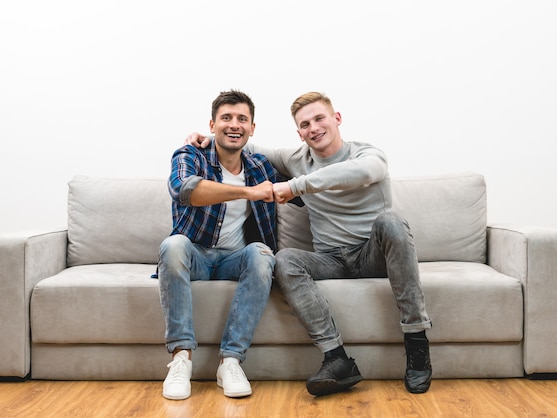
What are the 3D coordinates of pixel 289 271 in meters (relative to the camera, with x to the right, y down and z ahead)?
(0.04, 0.22, 2.03)

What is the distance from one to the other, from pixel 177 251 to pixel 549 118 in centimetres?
244

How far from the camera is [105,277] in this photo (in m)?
2.20

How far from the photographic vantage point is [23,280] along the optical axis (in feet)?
6.90

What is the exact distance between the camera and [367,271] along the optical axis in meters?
2.16

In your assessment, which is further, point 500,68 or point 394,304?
point 500,68

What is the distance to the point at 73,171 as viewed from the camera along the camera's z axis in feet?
11.2

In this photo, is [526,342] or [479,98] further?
[479,98]

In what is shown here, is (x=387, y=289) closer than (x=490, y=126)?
Yes

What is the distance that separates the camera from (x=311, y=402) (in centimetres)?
187

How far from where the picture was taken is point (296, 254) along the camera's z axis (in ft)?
6.96

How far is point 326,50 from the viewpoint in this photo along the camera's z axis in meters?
3.36

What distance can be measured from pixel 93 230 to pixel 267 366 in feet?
3.49

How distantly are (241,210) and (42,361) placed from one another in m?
0.92

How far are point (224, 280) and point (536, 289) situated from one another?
113 centimetres

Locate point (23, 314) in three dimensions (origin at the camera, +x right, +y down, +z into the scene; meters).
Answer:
(-0.91, 0.38, 2.10)

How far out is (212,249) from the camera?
7.38 feet

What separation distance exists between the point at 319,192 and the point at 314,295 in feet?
1.47

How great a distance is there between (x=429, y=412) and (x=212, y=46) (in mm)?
2388

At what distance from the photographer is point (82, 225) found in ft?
8.65

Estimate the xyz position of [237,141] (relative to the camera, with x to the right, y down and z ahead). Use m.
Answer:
(-0.16, -0.26, 2.27)
